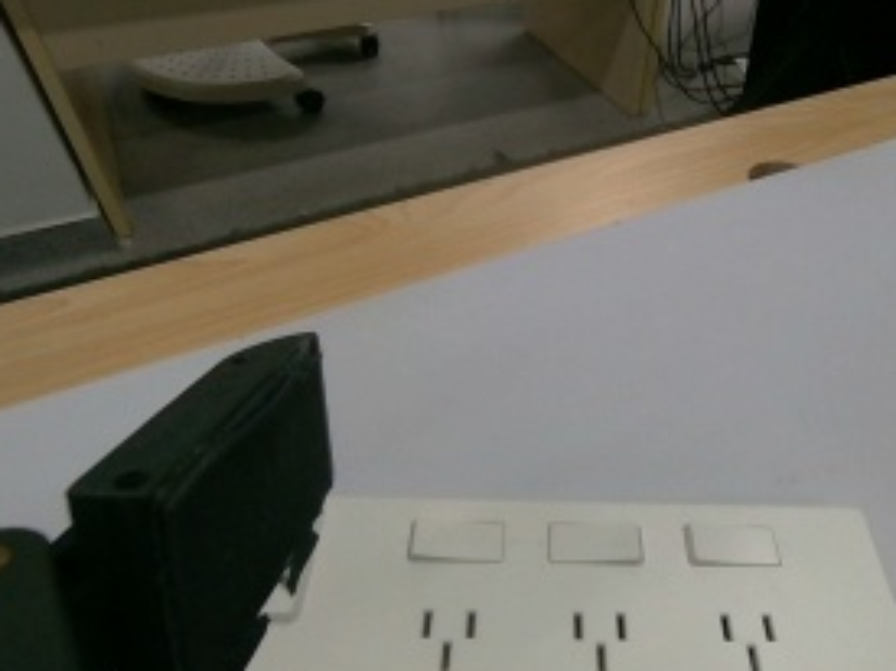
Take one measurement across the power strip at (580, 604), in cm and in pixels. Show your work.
Physical size ≈ 17.9 cm
Endpoints: (301, 604), (891, 604)
Size in the image = 891 − 301 = 590 px
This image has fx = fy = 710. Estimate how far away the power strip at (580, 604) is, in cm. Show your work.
Distance = focal length × physical size ÷ size in the image = 710 × 17.9 ÷ 590 = 21.5 cm
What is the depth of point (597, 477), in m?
0.274
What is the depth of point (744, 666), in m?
0.202
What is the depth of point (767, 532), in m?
0.232
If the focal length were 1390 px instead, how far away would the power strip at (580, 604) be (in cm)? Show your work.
Distance = focal length × physical size ÷ size in the image = 1390 × 17.9 ÷ 590 = 42.2 cm
